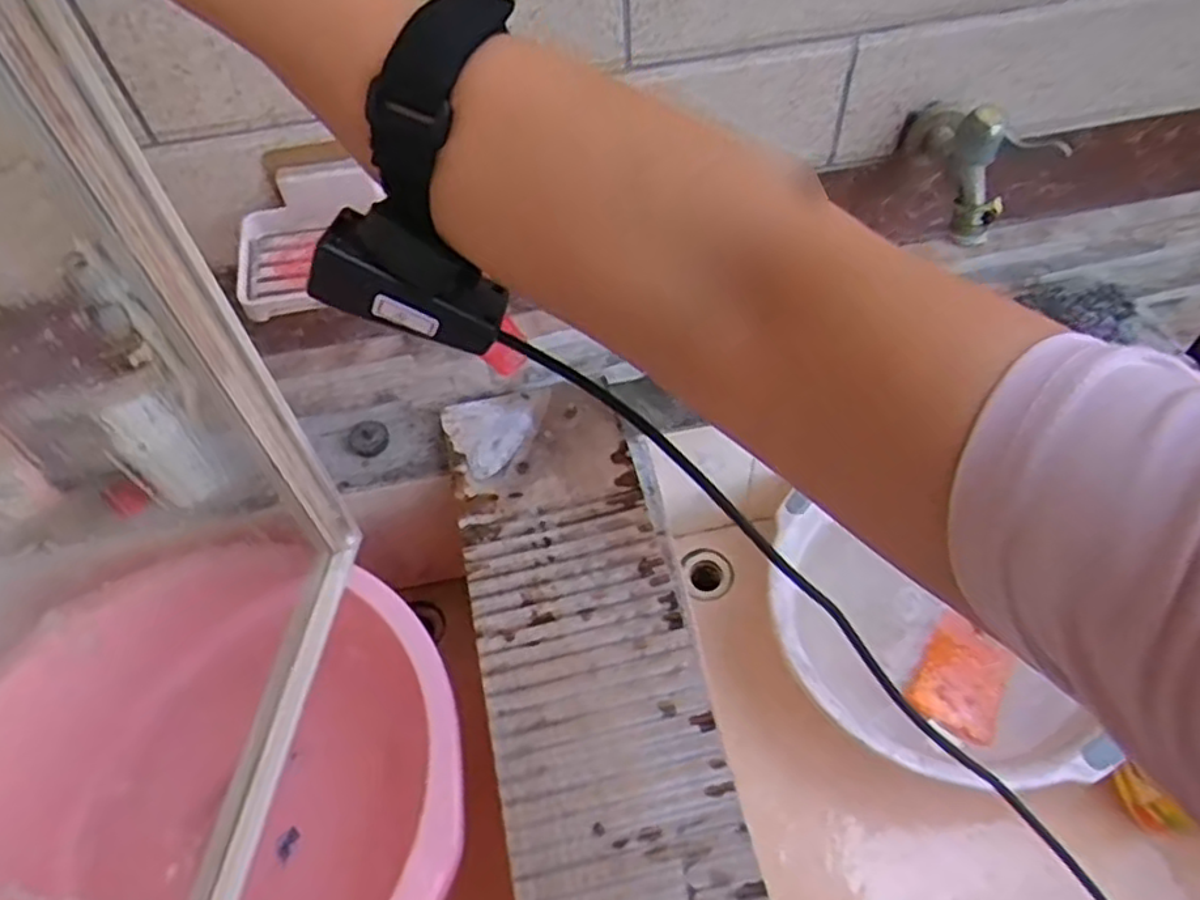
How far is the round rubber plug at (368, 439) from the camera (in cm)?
76.3
